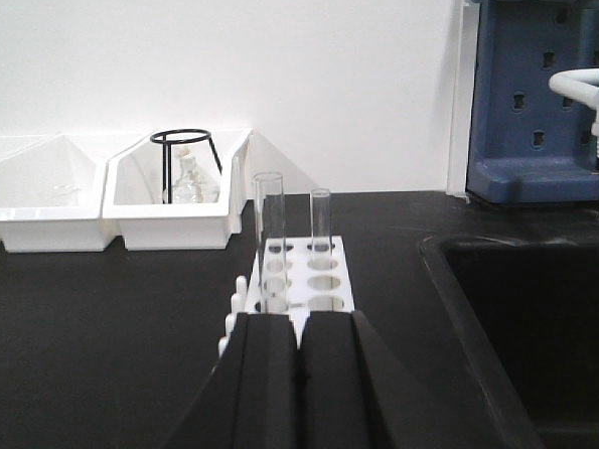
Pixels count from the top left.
Operator: What is the true 3D distance from pixel <435, 395> to pixel <81, 75> (meters)?
Robot: Between pixel <435, 395> and pixel <81, 75>, the distance is 0.69 m.
Operator: Distance to pixel <295, 22> exceeds distance to pixel <2, 431> by how much (meters)?
Robot: The depth of pixel <295, 22> exceeds that of pixel <2, 431> by 0.37 m.
Operator: From where the camera sits, does pixel <435, 395> lie nearer than pixel <258, 34>?
Robot: Yes
Operator: From where this photo was taken, how far away is pixel <403, 348> (meters)?
Robot: Measured from the camera, pixel <403, 348> is 0.43 m away.
Operator: What's the distance to pixel <81, 75> from the camera position (meters)?
Robot: The z-distance from the camera to pixel <81, 75> is 0.77 m.
